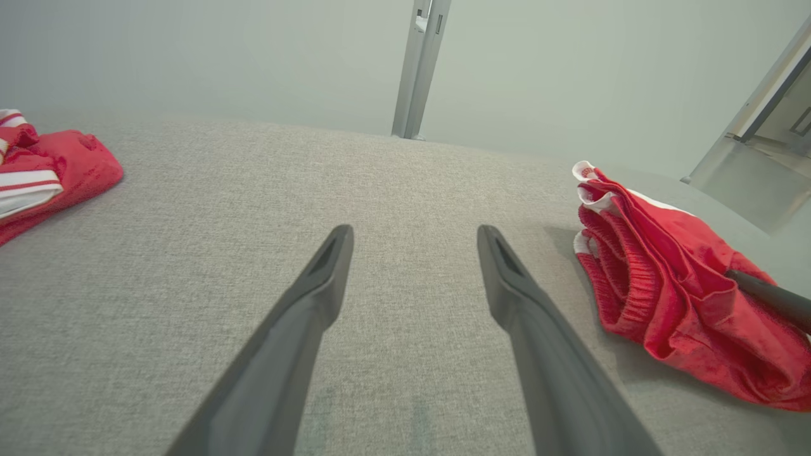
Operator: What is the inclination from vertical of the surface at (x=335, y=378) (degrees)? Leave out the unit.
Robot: 90
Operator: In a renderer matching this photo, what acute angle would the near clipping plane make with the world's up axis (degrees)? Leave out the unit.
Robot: 41
